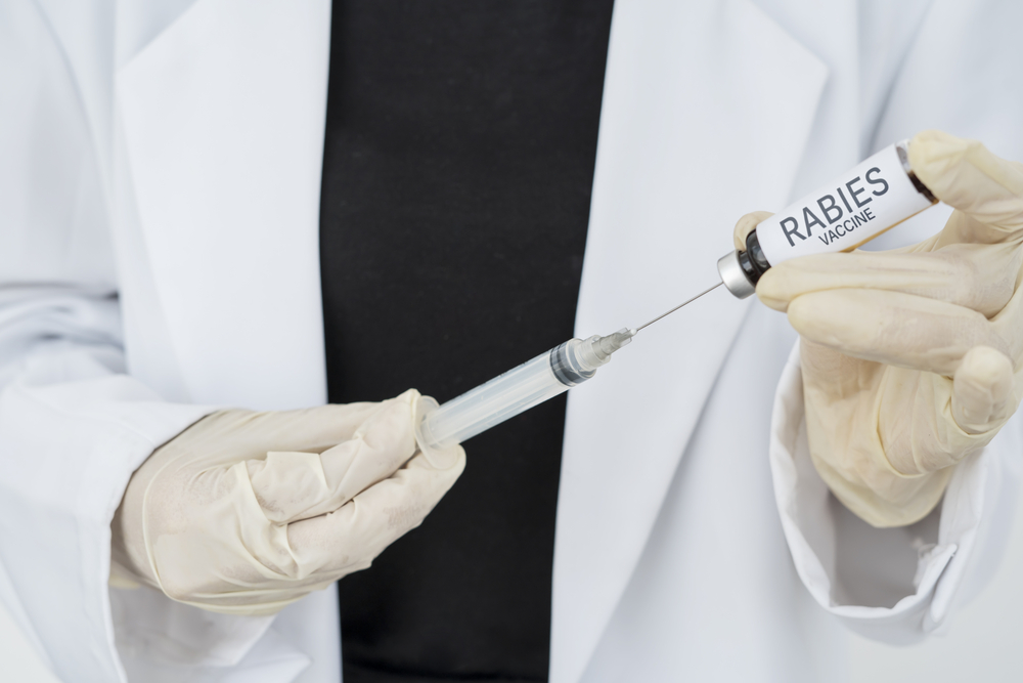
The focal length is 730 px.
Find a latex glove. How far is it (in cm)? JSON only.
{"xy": [274, 503], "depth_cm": 28.0}
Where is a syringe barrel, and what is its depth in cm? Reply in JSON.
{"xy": [490, 403], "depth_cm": 28.9}
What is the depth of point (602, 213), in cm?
33.0
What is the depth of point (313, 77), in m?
0.344
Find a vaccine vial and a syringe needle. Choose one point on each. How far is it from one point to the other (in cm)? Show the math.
Vaccine vial: pixel (832, 218), depth: about 23.6 cm
Syringe needle: pixel (677, 307), depth: about 24.7 cm
Gap across the image: about 5.5 cm
Depth gap = 24.7 - 23.6 = 1.1 cm
Total distance = sqrt(gap across the image^2 + depth gap^2) = sqrt(5.5^2 + 1.1^2) = 5.6 cm
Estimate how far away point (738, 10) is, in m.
0.326
